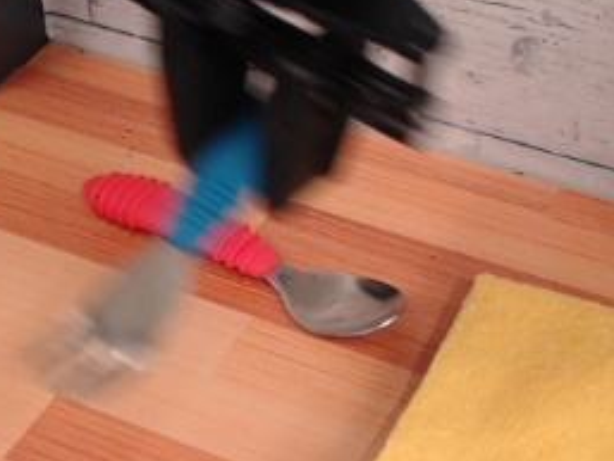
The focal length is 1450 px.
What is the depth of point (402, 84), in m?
0.36
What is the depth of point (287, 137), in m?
0.38
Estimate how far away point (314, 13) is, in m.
0.36
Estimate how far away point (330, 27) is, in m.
0.37
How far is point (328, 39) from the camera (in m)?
0.36
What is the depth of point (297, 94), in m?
0.37
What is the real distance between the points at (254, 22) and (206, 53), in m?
0.02
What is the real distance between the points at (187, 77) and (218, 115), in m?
0.03
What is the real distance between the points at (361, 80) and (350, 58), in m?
0.009
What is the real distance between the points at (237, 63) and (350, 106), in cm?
4.9
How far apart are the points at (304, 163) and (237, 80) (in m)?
0.04
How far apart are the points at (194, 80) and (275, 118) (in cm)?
2.9
